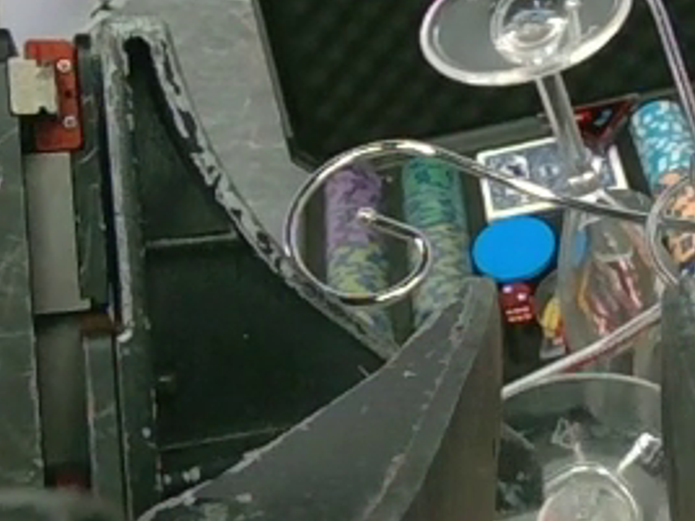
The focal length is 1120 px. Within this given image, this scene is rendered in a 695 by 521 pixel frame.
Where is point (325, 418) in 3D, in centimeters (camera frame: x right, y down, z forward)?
(-0.1, 1.3, 9.8)

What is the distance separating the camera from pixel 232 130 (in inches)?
36.06

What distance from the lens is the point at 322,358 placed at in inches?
8.67

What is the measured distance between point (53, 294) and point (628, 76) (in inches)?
23.73

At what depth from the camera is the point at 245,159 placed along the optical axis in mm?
888

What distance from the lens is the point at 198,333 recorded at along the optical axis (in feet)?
0.701

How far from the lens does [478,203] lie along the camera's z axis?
70.5 centimetres

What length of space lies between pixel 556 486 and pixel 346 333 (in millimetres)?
63

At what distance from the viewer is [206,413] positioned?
0.709 feet

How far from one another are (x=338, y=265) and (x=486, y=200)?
0.326 feet

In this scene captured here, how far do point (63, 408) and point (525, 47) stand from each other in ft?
0.645

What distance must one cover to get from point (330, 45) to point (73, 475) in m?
0.588

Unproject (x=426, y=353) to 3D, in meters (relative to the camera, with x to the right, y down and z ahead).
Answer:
(0.009, 0.009, 0.117)

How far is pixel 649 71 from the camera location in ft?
2.413

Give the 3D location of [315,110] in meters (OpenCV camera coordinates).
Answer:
(-0.019, -0.102, 0.769)

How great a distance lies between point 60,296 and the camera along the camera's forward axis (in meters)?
0.199

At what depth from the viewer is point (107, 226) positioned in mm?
202

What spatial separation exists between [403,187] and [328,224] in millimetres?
54
